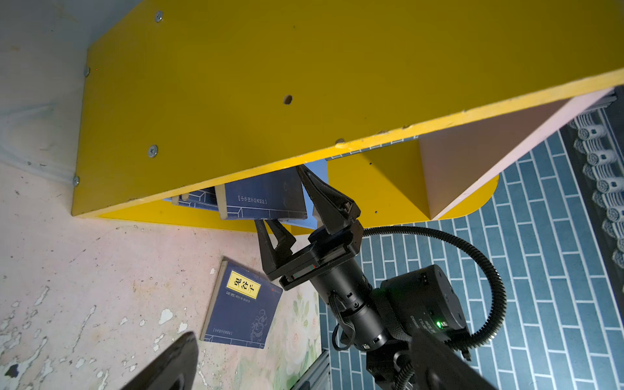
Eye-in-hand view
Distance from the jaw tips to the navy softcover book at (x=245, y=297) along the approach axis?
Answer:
Estimated 0.275 meters.
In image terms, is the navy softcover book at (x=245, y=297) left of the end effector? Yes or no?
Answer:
Yes
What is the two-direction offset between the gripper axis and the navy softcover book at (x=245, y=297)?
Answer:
The gripper should go 0.115 meters to the left and 0.263 meters down.
